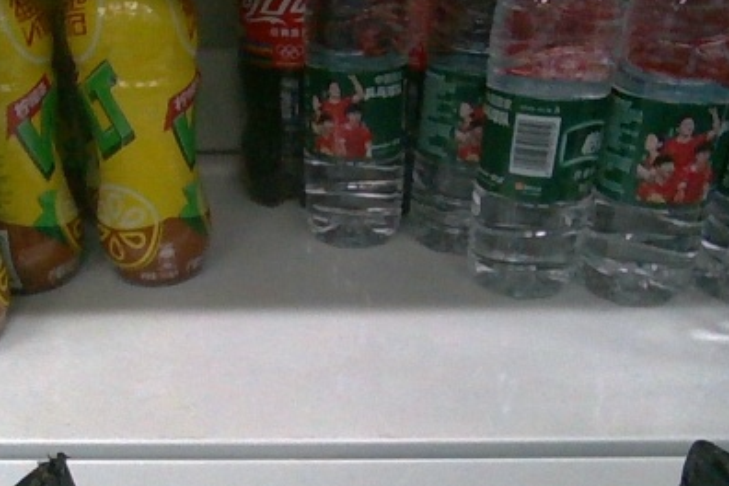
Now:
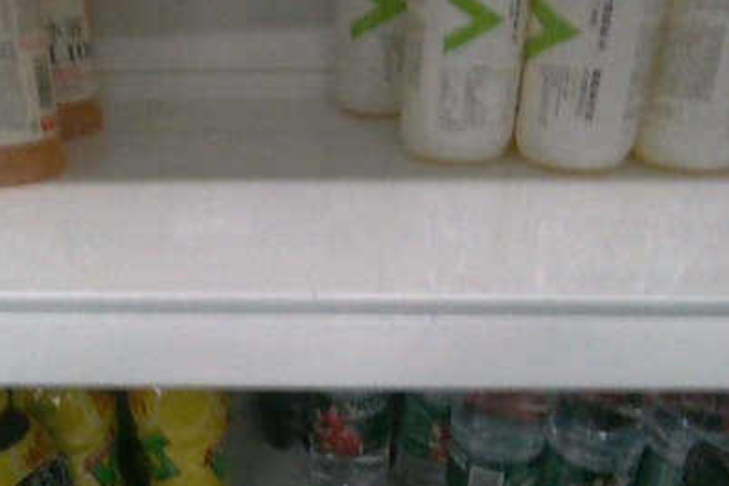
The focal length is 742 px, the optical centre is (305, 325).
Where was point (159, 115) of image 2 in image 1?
out of view
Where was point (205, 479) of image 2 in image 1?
[168, 156]
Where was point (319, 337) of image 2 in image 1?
out of view
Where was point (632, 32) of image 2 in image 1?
out of view
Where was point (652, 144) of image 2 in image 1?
out of view
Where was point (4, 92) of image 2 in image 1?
out of view
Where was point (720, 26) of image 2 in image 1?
out of view
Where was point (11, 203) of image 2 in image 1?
out of view
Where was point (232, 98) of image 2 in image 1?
out of view
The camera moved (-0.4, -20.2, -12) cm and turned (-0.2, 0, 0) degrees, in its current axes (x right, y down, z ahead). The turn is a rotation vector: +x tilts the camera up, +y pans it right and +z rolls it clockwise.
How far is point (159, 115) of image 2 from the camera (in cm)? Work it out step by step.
Same point in image 1: out of view, so can't triangulate
Estimated depth ≈ 53.0 cm
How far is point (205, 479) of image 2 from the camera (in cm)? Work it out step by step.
Same point in image 1: (168, 156)
Lens distortion: small
Corrected for the turn = (168, 156) rotated by (0.2, 0, 0) degrees = (168, 153)
Shift in y = 153 - 479 = -326 px
Pixels from centre = 153 - 325 = -172 px
Depth = (focal length * move down - pixels from centre * move ahead) / shift = (742 * (-20.2) - (-172) * (-12)) / (-326) = (-14988.4 - 2064) / (-326) = -17052.4 / (-326) = 52.3 cm
